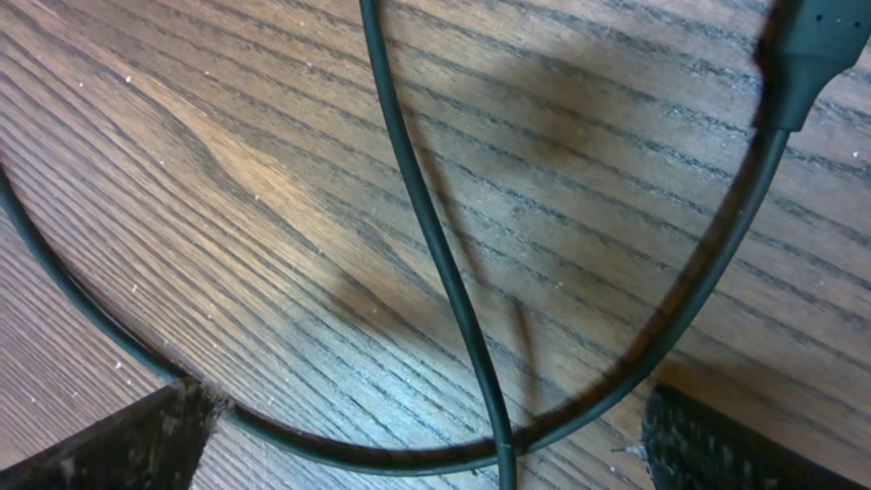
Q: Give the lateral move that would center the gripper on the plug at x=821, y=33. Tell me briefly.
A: Estimate: 6.5 centimetres right.
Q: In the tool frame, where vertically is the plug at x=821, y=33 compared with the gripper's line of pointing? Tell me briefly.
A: 7.2 centimetres up in the wrist view.
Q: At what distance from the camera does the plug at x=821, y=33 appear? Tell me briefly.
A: Close to 7.3 centimetres.
